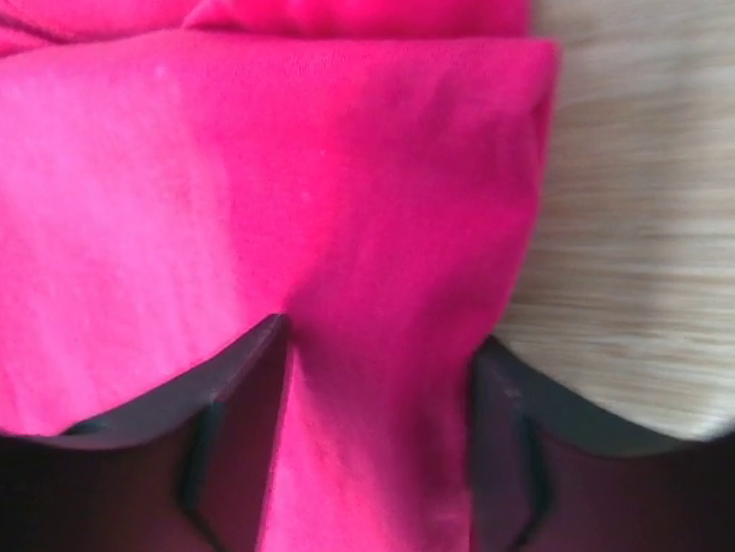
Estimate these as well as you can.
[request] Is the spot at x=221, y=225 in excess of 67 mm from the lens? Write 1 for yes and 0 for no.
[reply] 1
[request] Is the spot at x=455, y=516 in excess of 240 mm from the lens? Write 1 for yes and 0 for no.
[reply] 0
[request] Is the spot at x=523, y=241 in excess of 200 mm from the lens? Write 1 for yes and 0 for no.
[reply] 0
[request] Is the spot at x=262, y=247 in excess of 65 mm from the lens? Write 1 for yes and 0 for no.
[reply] 1
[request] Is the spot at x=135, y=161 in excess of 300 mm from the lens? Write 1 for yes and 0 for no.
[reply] 0
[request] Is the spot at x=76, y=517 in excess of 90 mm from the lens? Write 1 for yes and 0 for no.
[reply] 0
